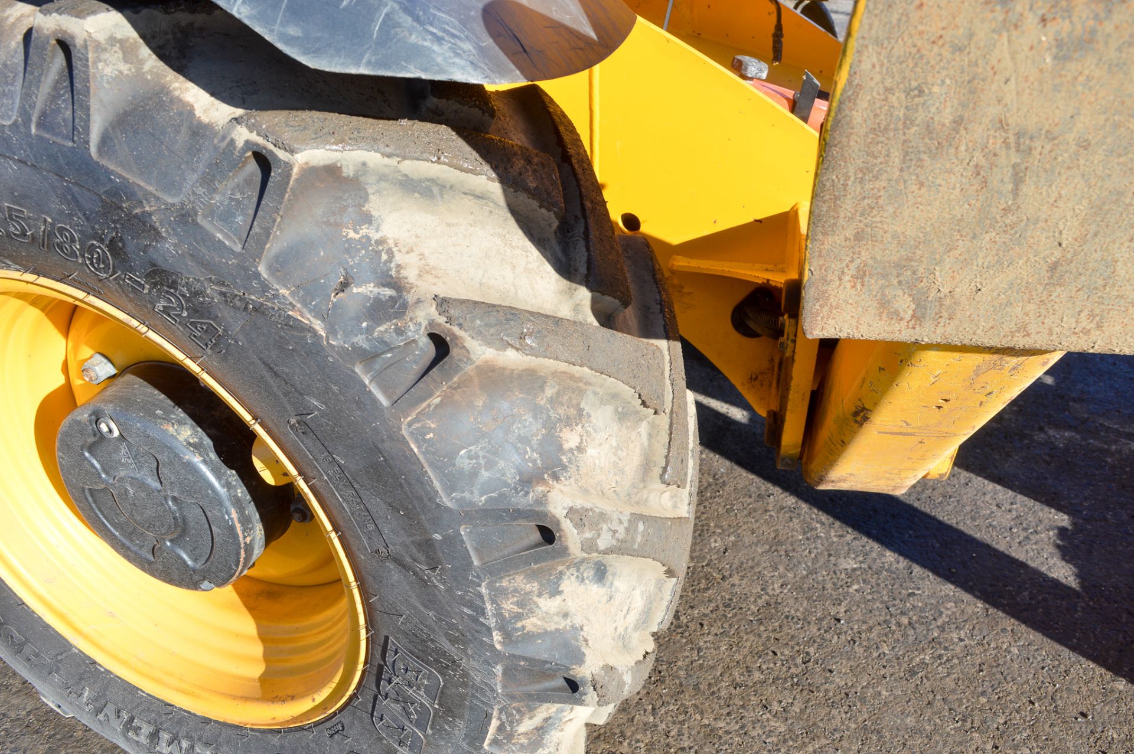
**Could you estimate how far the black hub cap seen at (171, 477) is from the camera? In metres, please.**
1.148

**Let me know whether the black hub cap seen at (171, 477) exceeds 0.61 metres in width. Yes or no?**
No

